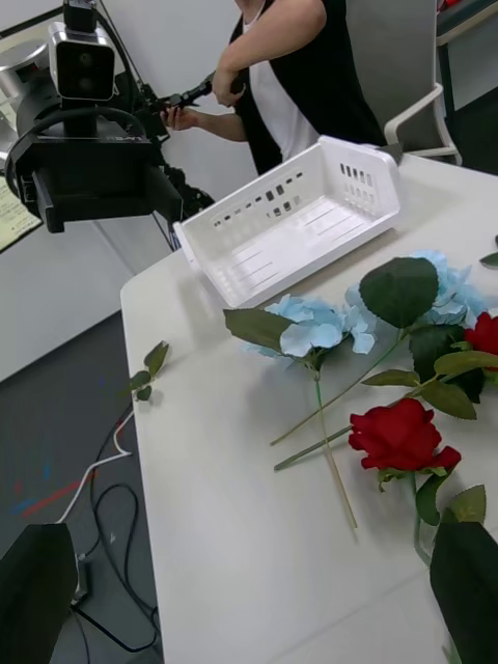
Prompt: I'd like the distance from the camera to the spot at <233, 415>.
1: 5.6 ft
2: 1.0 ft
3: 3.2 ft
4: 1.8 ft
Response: 4

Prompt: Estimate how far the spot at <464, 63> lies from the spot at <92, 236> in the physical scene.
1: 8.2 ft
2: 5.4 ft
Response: 1

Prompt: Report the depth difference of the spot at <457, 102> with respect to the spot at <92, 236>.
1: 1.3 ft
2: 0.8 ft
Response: 1

